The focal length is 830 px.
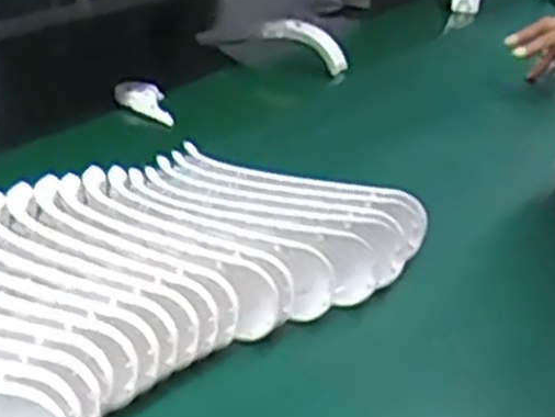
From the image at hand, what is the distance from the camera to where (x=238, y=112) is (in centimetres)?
129.3

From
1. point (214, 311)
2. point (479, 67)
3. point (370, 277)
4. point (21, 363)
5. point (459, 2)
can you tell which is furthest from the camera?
point (459, 2)

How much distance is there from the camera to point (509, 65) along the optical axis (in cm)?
99.3

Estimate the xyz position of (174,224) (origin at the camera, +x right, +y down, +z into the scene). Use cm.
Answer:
(-6.7, 1.0, 54.2)

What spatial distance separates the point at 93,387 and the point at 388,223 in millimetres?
261

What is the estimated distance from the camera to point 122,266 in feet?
1.600

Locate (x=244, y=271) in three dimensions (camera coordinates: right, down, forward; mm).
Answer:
(-20, 38, 506)

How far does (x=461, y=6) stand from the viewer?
1343 mm

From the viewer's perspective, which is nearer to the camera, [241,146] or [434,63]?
[434,63]

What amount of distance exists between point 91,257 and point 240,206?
0.119 metres

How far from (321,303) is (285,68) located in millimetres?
630

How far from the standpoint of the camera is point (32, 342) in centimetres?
41.4

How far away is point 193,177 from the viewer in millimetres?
615

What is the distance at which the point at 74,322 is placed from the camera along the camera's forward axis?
433 mm

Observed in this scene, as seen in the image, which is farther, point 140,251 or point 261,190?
point 261,190

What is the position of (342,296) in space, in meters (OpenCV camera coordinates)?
(0.044, 0.060, 0.564)

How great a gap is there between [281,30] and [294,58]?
0.049 meters

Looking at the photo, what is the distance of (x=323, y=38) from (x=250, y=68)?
16.9 cm

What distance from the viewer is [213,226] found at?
0.544 m

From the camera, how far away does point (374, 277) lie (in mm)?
569

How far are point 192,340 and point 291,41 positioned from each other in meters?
0.644

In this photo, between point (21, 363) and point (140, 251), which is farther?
point (140, 251)

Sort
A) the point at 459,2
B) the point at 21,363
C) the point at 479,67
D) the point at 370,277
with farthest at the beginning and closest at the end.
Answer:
the point at 459,2, the point at 479,67, the point at 370,277, the point at 21,363
